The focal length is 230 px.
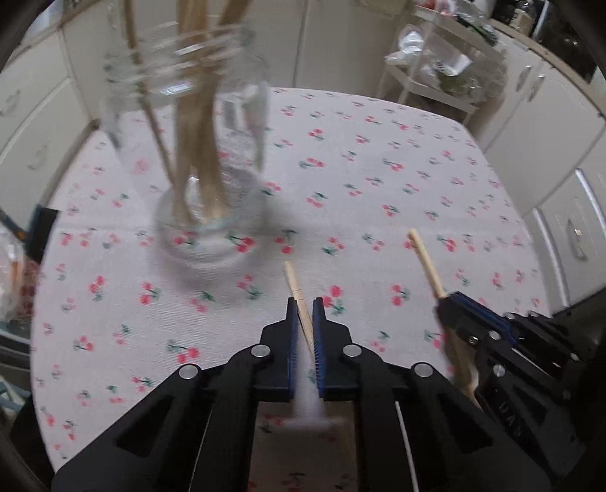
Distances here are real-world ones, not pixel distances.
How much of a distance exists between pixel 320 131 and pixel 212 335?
196 mm

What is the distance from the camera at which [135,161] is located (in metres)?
0.165

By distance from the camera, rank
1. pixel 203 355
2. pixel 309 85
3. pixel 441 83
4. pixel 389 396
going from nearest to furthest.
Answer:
pixel 389 396 < pixel 203 355 < pixel 441 83 < pixel 309 85

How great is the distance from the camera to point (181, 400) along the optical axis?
2.06 inches

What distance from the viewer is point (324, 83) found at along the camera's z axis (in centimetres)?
81.5

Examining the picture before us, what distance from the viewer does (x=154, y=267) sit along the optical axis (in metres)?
0.128

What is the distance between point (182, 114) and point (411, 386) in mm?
143

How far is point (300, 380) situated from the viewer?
0.112 metres

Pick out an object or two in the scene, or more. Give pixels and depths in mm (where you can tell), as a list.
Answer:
- clear glass jar [205,159]
- cherry-print tablecloth [379,170]: 192 mm
- wooden chopstick [292,276]: 140 mm
- white wire rack [436,76]

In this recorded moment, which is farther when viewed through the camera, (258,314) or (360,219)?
(360,219)

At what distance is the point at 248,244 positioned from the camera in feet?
0.479

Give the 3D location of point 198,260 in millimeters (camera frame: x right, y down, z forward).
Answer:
(-64, 9, 136)

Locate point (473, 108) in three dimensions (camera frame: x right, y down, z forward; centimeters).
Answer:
(66.5, -53.5, 59.5)

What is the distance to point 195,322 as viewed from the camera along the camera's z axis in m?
0.119

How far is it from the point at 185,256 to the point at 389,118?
0.848 feet

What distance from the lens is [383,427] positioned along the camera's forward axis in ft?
0.146

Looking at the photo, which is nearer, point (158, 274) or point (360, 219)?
point (158, 274)

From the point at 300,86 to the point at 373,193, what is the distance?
924 millimetres
